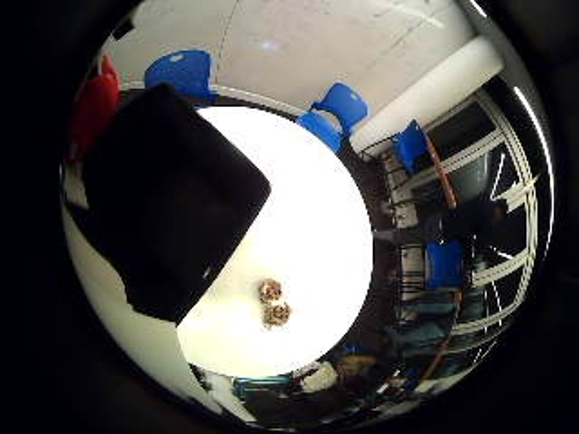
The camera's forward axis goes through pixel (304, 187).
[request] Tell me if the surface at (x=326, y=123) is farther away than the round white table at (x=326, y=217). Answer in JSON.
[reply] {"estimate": true}
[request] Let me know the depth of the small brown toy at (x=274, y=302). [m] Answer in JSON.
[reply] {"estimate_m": 0.27}
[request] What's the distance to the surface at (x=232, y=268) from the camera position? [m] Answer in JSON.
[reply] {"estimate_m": 0.31}
